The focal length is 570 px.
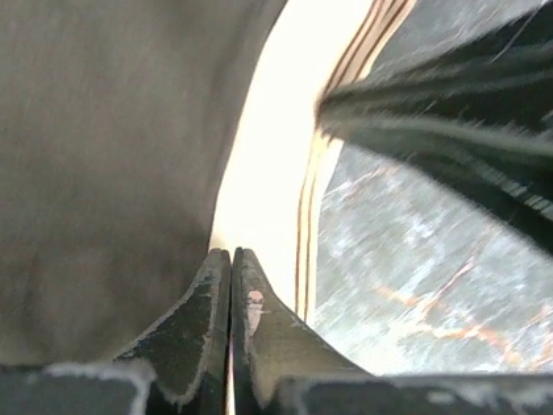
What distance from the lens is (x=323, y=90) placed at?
0.173 m

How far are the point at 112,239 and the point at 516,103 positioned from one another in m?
0.101

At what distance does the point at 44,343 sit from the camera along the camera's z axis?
0.143 m

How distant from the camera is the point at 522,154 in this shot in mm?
136

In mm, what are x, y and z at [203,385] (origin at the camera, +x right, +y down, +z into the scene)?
(-9, 21, 67)

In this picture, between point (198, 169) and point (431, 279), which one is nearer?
point (198, 169)

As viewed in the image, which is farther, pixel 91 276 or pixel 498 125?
pixel 91 276

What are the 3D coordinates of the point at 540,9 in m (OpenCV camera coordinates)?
(0.055, -0.041, 0.121)

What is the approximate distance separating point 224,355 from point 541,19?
9.3cm

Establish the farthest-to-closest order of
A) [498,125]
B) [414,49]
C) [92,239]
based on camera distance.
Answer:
[414,49], [92,239], [498,125]

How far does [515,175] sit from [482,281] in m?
0.103

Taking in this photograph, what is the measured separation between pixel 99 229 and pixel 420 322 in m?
0.129

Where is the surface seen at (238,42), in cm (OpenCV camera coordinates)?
(-1.1, -4.5, 15.6)

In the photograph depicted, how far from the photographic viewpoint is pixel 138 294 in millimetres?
153

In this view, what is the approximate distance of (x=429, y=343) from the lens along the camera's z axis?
0.223 meters

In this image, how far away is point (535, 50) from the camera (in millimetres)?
118

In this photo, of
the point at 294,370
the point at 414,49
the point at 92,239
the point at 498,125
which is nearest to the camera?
the point at 294,370

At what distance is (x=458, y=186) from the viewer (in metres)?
0.163

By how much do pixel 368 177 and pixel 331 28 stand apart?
0.053 metres

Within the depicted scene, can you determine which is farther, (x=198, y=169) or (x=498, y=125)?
(x=198, y=169)

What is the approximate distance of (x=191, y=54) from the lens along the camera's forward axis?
0.151 metres

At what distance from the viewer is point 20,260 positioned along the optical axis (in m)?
0.138

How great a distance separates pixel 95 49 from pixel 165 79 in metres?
0.019
